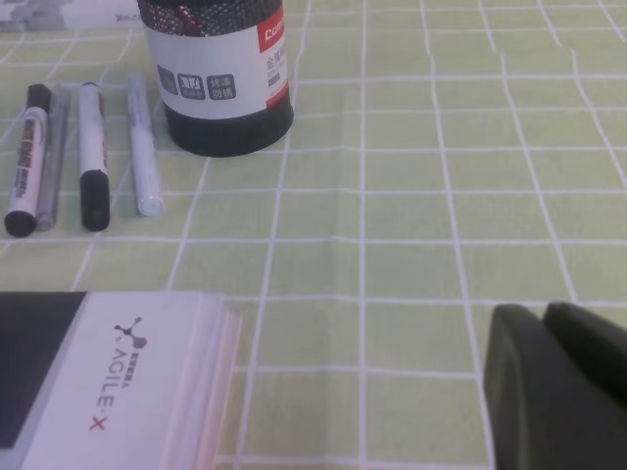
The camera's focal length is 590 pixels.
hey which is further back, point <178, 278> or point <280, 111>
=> point <280, 111>
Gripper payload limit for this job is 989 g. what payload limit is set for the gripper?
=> 989 g
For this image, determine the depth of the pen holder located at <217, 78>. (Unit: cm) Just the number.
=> 32.1
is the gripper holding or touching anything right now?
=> No, nothing is visibly held or touched by the dark gripper part at the lower right.
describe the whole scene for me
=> A green surface with a white grid pattern has several pens or markers lying at the left, next to a black cylindrical container with a printed label. A white and black item marked AGILE-X sits at the lower left. A blurry dark part, likely the gripper, shows at the lower right, and most of the right side of the surface is clear.
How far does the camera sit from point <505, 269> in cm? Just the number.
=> 28.3
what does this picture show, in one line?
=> A green grid-patterned surface with pens, a labelled black cylindrical container and a white AGILE-X item on the left side.
